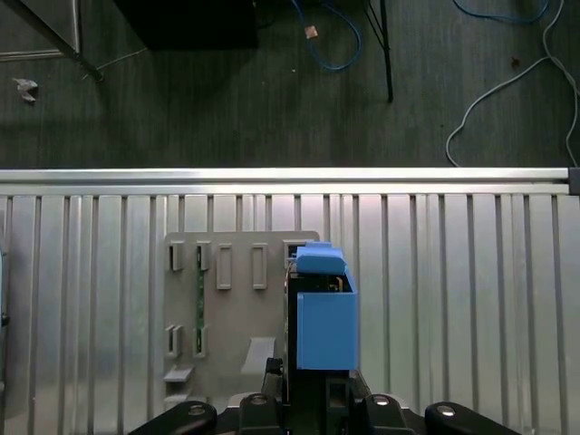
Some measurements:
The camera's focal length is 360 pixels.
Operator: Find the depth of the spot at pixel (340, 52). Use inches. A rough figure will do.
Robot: 53 in
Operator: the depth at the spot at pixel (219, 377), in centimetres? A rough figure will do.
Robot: 47 cm
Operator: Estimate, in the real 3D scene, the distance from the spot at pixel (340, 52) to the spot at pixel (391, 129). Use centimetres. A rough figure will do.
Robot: 35 cm
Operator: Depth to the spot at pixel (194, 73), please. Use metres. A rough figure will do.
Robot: 1.34 m
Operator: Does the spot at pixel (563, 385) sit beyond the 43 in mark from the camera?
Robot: no
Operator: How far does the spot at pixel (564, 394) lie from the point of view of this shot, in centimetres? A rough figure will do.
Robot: 49 cm
